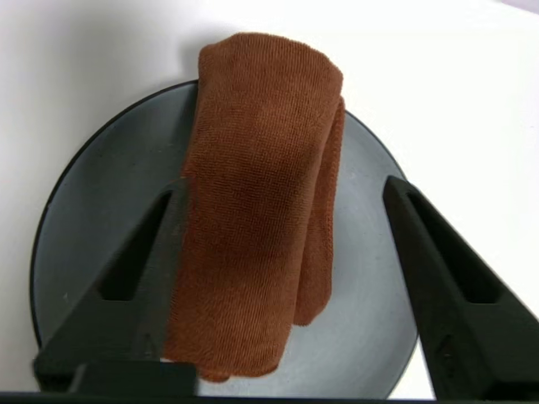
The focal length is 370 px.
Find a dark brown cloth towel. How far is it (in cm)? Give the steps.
Location: (253, 287)
Edge pixels: (242, 375), (275, 36)
Size in pixels = √((275 − 242)² + (375 − 36)²) = 341 px
Actual size ≈ 17.2 cm
Depth = focal length × actual size / size in pixels = 370 × 17.2 / 341 = 18.7 cm
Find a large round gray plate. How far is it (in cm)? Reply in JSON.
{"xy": [346, 358], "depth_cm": 23.4}
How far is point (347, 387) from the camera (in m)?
0.23
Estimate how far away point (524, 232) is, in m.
0.29
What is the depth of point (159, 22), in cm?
24.1
